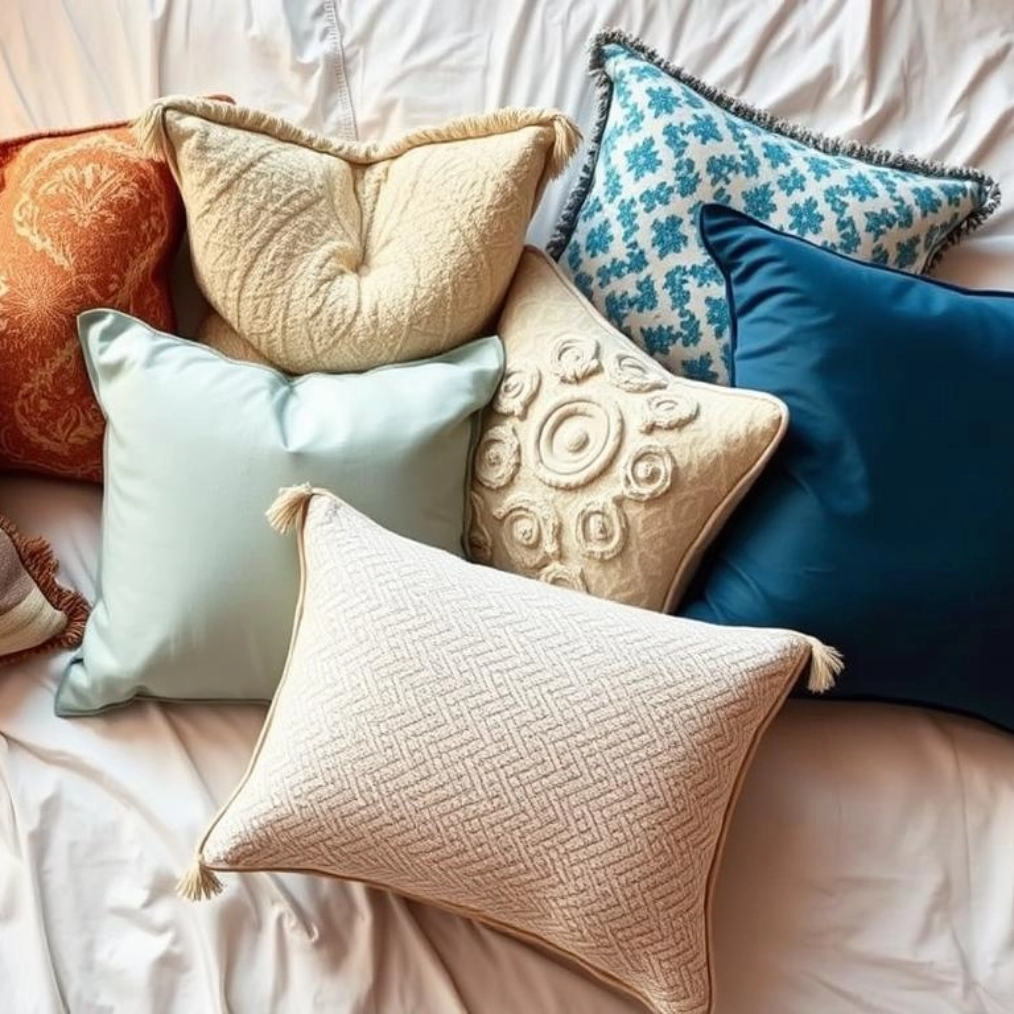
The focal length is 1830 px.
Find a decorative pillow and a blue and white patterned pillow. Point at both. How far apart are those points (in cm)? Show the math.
Decorative pillow: at (949, 483), depth: about 152.4 cm
Blue and white patterned pillow: at (743, 174), depth: about 168.2 cm
Offset in the image plane: about 31.7 cm
Depth offset = 168.2 - 152.4 = 15.8 cm
Distance = sqrt(offset in the image plane^2 + depth offset^2) = sqrt(31.7^2 + 15.8^2) = 35.4 cm
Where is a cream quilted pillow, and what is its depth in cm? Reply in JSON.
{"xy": [351, 230], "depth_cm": 165.6}
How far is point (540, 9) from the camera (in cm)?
185.0
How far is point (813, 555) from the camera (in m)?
1.53
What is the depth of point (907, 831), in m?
1.56
